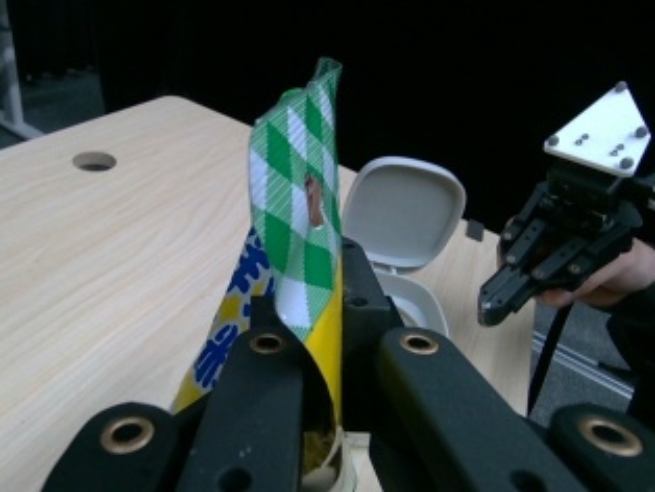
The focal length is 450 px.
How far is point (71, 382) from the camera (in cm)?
31.4
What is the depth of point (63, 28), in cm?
225.7
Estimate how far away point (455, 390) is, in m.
0.061
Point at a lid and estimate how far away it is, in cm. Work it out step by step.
Pixel: (405, 199)
Opposite edges: (351, 187), (450, 236)
Size in pixels = √((450 - 351)² + (236 - 187)²) = 110 px
Real size ≈ 7.7 cm
Depth = focal length × real size / size in pixels = 450 × 7.7 / 110 = 31.5 cm
